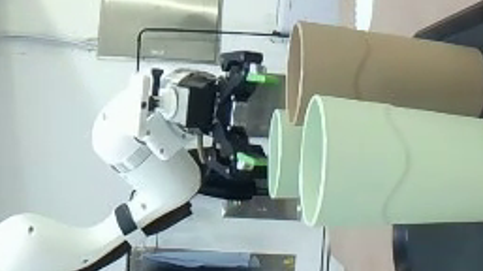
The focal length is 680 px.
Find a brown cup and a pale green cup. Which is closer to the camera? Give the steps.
Brown cup: at (408, 72), depth ≈ 50.7 cm
Pale green cup: at (378, 164), depth ≈ 40.1 cm
Depths: 40.1 < 50.7
Closer: pale green cup
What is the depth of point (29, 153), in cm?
444.5
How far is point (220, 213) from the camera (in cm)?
423.0
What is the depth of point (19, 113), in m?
4.472
